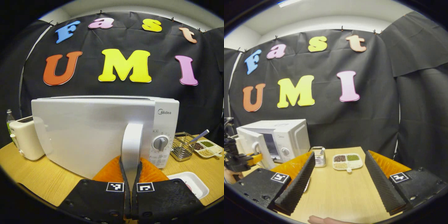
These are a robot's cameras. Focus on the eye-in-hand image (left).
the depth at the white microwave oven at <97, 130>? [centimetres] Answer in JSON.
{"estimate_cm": 14.4}
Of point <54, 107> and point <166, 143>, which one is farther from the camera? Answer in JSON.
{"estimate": "point <166, 143>"}
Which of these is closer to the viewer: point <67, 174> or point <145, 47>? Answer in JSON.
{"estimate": "point <67, 174>"}
